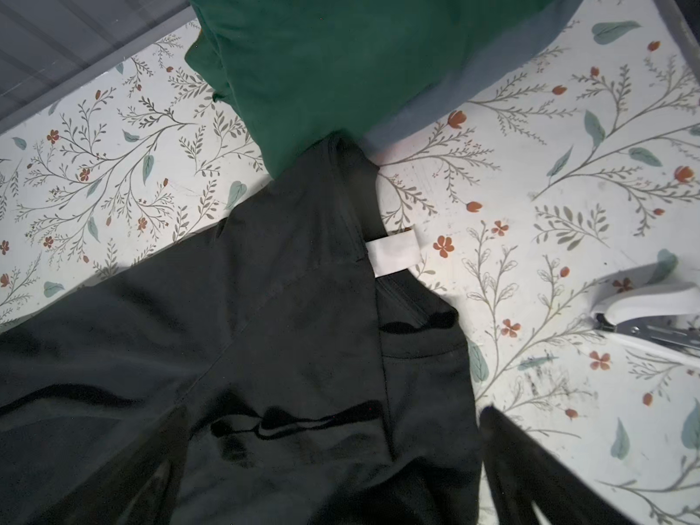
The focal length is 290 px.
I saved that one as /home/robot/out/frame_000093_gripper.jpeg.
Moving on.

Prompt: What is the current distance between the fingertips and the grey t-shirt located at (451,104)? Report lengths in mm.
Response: 232 mm.

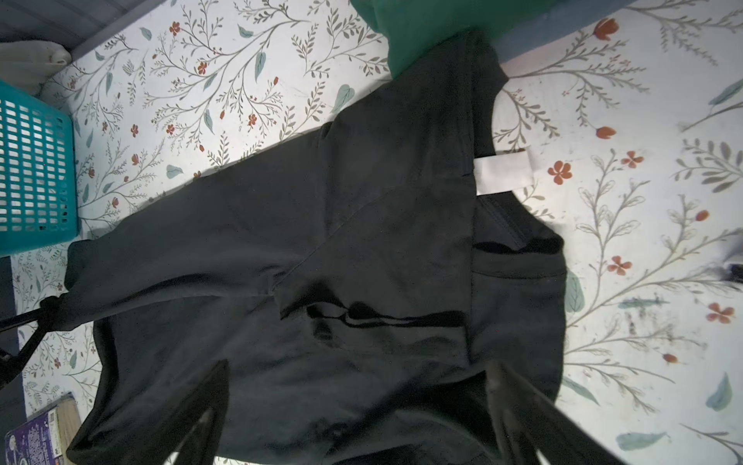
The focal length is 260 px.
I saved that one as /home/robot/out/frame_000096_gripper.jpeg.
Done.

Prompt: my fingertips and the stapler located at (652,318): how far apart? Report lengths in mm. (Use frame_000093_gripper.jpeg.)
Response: 241 mm.

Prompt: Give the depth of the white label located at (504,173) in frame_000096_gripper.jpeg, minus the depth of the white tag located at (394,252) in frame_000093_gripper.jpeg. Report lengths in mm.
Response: -34 mm.

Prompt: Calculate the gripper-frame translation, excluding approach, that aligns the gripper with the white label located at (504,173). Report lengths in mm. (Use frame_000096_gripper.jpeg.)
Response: 128 mm to the right; 26 mm up.

